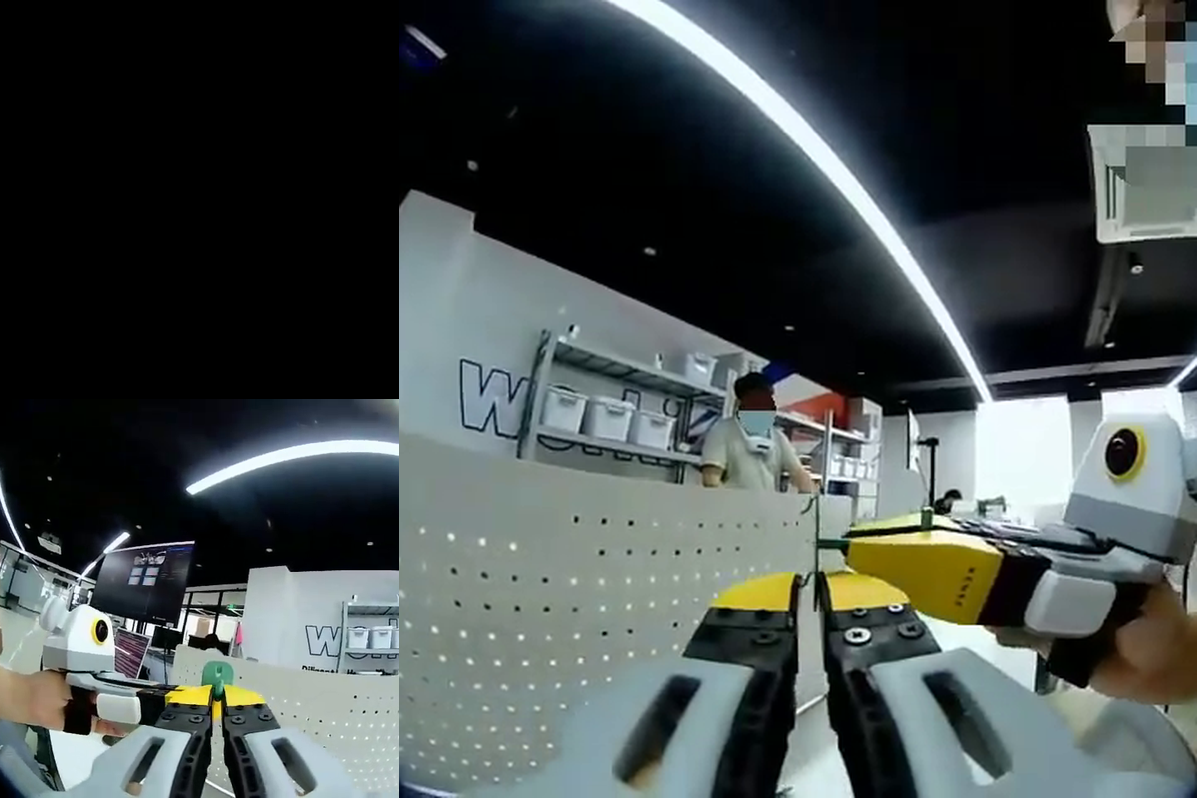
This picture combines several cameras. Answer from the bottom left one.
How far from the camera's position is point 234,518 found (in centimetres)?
233.7

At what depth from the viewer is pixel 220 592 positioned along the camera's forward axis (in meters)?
4.446

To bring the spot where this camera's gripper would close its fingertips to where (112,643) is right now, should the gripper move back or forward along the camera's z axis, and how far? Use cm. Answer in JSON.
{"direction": "forward", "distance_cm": 4.4}

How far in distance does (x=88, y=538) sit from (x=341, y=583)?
214.13 inches

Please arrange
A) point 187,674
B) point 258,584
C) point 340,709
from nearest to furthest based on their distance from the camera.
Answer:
1. point 340,709
2. point 187,674
3. point 258,584

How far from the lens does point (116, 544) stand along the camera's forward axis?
10.019 ft

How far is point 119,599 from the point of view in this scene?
77.1cm

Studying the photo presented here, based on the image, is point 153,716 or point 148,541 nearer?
point 153,716

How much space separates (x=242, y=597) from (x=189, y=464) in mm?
3044

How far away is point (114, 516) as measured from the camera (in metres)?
2.766

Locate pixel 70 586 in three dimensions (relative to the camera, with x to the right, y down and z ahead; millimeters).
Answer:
(-4776, -474, 5179)

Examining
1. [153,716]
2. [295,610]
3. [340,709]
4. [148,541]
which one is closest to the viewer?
[153,716]

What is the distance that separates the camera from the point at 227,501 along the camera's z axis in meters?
2.082

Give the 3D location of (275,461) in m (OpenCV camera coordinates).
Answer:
(0.576, -1.124, 0.994)

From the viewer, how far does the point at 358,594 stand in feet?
6.176

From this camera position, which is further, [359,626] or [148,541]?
[148,541]

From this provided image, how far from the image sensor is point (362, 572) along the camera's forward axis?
187.8 cm

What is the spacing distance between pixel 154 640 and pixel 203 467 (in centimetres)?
263.8

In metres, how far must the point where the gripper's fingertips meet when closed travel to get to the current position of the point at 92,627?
0.129

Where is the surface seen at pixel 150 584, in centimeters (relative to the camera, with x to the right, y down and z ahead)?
(-20.7, -5.7, 71.4)

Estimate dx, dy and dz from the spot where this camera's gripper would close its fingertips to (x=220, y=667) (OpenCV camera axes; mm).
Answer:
(-8, -5, 3)

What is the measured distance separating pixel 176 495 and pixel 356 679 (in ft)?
8.505

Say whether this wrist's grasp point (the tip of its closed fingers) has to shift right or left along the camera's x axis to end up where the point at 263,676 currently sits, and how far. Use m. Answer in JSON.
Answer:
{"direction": "right", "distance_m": 0.096}

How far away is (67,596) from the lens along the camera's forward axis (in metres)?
4.939

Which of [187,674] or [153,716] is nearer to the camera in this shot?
[153,716]

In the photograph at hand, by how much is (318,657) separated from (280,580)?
4.651 feet

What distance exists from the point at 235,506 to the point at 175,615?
206.8cm
